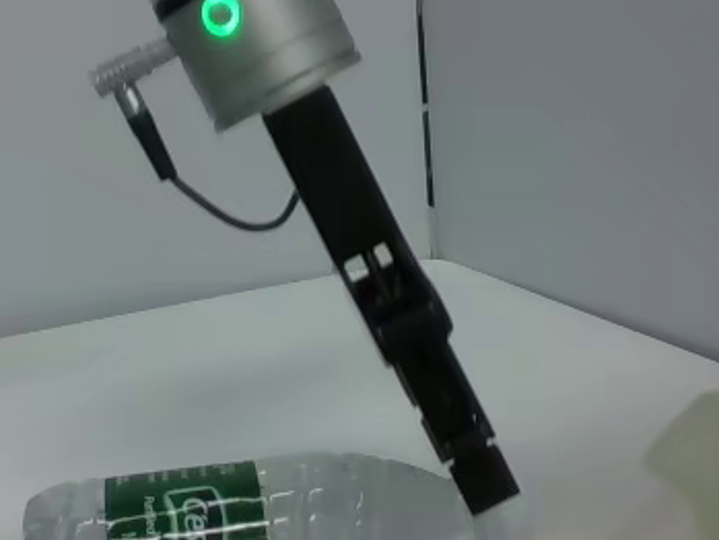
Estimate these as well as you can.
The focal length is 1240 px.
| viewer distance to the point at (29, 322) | 857mm. |
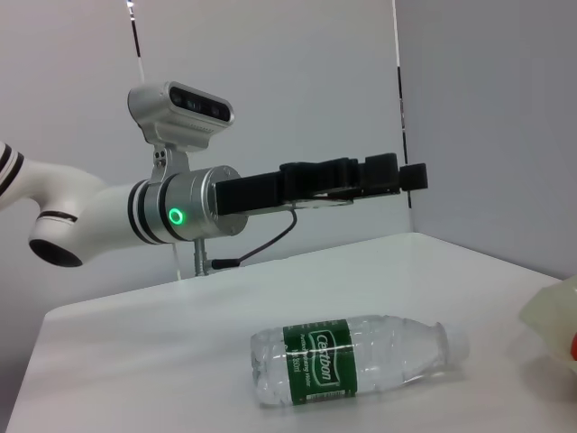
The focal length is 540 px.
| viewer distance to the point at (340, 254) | 873mm. |
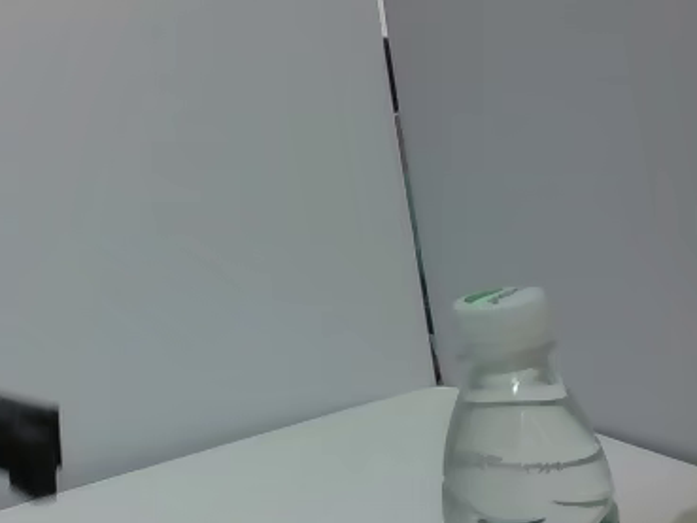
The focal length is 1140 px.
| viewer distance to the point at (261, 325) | 905mm. |
